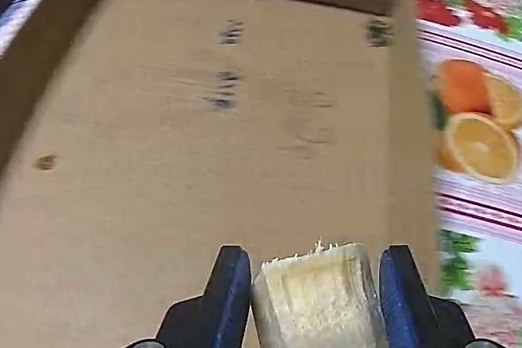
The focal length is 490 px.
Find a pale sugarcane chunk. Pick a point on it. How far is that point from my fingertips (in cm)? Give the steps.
Where the fingertips would meet: pixel (312, 261), depth: about 13.1 cm
Pale sugarcane chunk: pixel (318, 317), depth: about 10.2 cm
Ahead = object depth - fingertip depth = 10.2 - 13.1 = -2.9 cm
Right of the fingertips: about 0.1 cm
Down from the fingertips: about 0.5 cm
Total distance = sqrt(ahead^2 + right^2 + down^2) = sqrt((-2.9)^2 + 0.1^2 + 0.5^2) = 2.9 cm
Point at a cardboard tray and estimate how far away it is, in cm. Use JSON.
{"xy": [3, 121], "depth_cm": 21.2}
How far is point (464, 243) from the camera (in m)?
0.224
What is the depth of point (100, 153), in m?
0.223
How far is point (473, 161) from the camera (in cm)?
25.5
